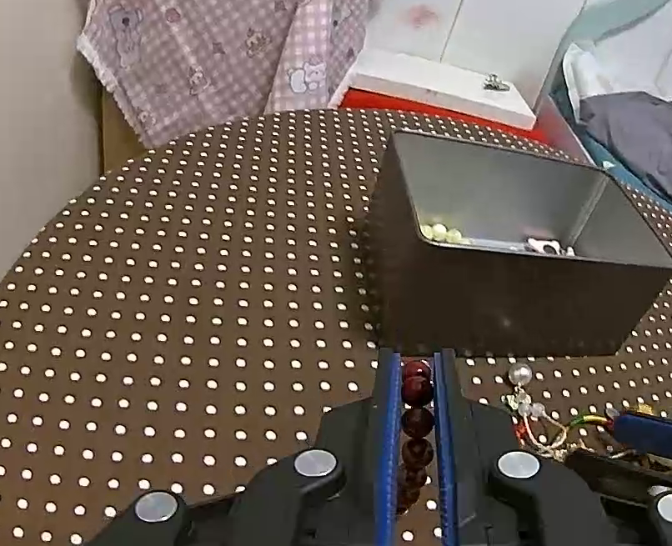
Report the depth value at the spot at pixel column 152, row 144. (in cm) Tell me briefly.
The depth is 101.4 centimetres.
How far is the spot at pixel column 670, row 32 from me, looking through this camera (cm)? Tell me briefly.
Looks like 136.8 centimetres.
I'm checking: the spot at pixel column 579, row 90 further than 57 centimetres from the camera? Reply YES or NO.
YES
